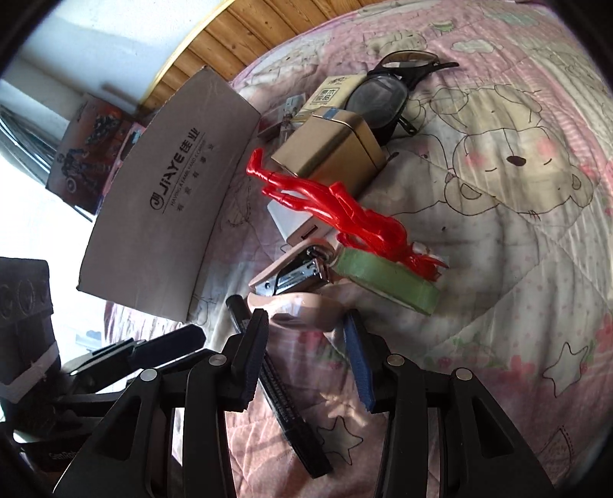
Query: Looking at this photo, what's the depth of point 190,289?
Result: About 22.9 cm.
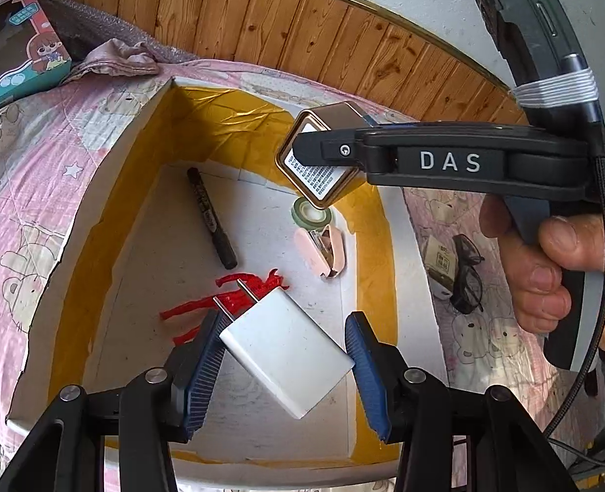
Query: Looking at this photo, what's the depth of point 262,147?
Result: About 32.3 cm.
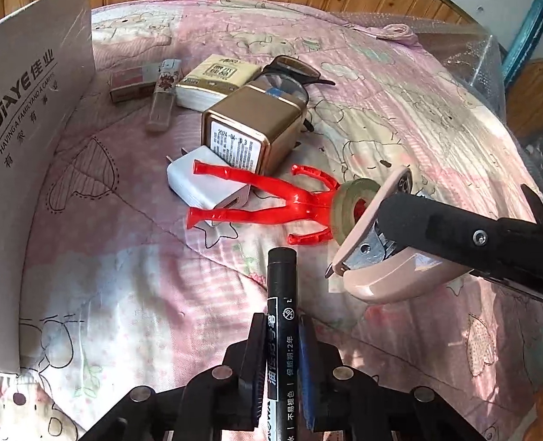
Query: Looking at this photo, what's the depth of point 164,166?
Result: About 16.8 cm.
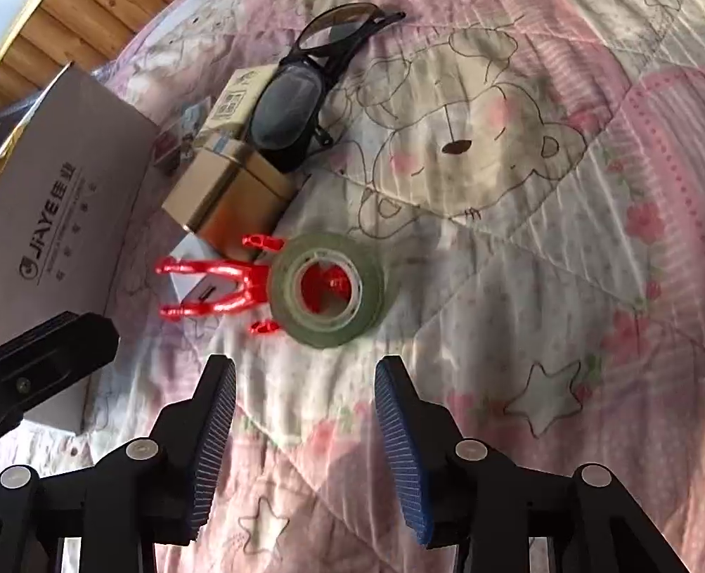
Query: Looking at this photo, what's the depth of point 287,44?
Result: About 31.7 cm.
